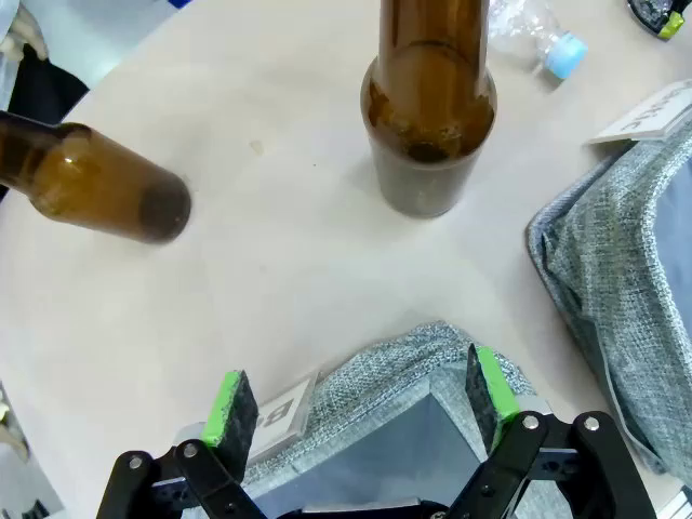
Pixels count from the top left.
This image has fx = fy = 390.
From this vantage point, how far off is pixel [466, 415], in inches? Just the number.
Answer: 8.6
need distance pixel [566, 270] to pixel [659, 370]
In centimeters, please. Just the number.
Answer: 8.6
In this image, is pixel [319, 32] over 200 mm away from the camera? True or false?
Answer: true
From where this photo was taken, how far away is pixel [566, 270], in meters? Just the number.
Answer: 0.201
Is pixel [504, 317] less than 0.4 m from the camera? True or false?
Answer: true
